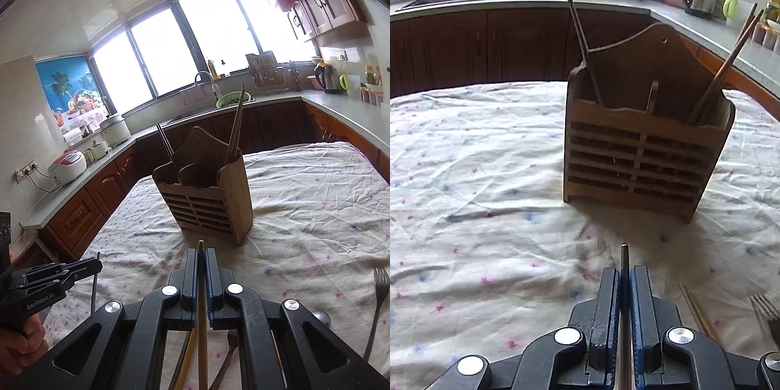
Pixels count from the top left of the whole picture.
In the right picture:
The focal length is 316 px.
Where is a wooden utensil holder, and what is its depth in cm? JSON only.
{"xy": [649, 152], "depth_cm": 28.9}
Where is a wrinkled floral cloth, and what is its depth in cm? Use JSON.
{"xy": [443, 218], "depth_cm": 28.1}
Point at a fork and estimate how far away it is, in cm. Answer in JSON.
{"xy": [777, 320], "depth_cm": 25.6}
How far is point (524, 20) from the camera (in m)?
1.127
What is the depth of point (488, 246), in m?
0.271
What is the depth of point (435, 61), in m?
1.111
